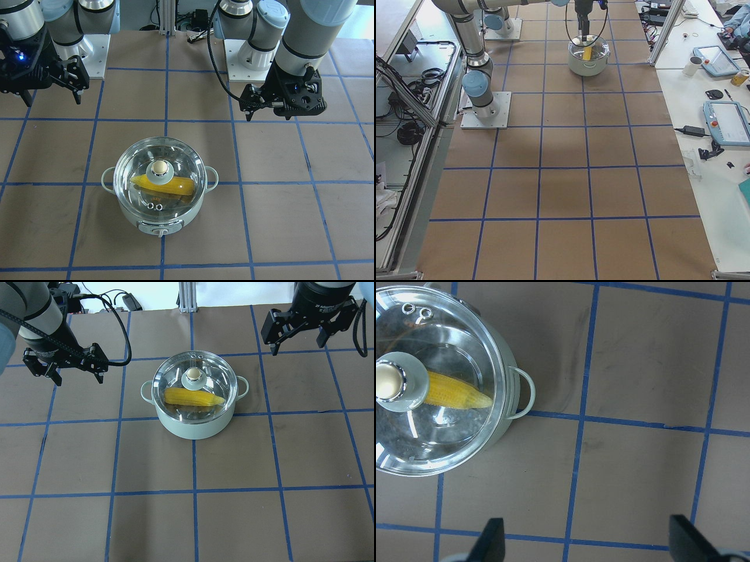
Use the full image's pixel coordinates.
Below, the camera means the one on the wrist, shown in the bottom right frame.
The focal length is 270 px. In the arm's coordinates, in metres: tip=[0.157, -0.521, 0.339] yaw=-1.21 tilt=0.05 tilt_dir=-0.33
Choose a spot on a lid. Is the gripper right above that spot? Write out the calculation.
Lid: at (452, 329)
Going straight down, the gripper lands at: (565, 444)
Offset right in the image ≈ -0.163 m
Offset up in the image ≈ 0.182 m
Image right, in the arm's axes = (cos(yaw), sin(yaw)) = (cos(-1.21), sin(-1.21)) = (0.353, -0.936)
Image up, in the arm's axes = (-sin(yaw), cos(yaw)) = (0.936, 0.353)
Move = offset right × image right + offset up × image up = -0.163 × (0.353, -0.936) + 0.182 × (0.936, 0.353) = (0.113, 0.217) m
New position = tip + move = (0.157, -0.521) + (0.113, 0.217) = (0.270, -0.304) m
Distance to move = √(0.113² + 0.217²) = 0.245 m
Lined up (within 0.02 m)? 0.245 ≥ 0.02, so no
